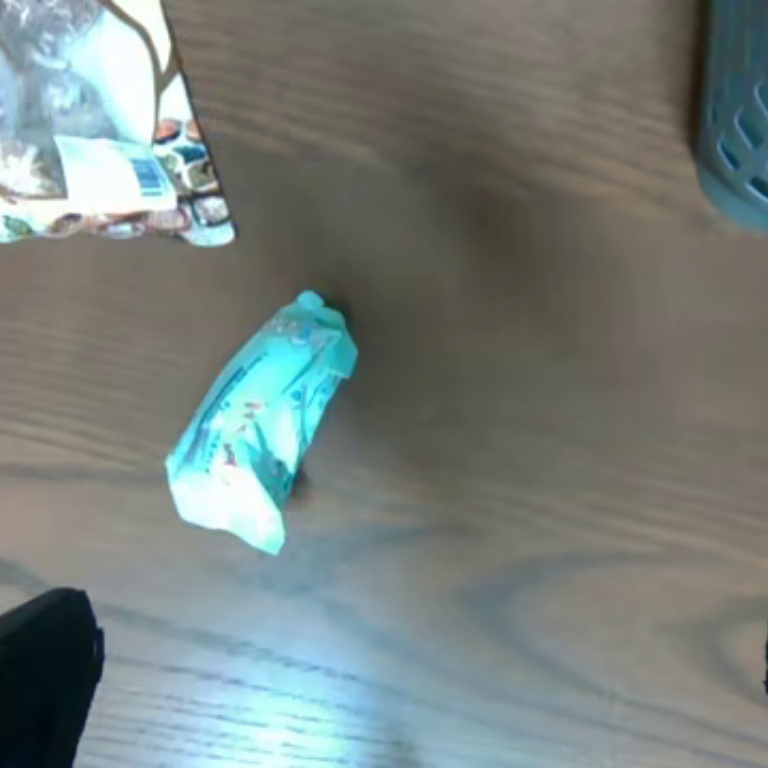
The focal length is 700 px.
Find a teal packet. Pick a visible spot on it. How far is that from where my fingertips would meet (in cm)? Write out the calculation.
Where the fingertips would meet: pixel (424, 630), depth: about 9.5 cm
Teal packet: pixel (240, 451), depth: about 29.0 cm
Forward = object depth - fingertip depth = 29.0 - 9.5 = 19.5 cm
Right of the fingertips: about -7.9 cm
Down from the fingertips: about -0.6 cm
Total distance = sqrt(forward^2 + right^2 + down^2) = sqrt(19.5^2 + (-7.9)^2 + (-0.6)^2) = 21.0 cm
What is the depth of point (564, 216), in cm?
38.3
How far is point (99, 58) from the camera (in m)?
0.362
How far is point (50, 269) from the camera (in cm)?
35.1
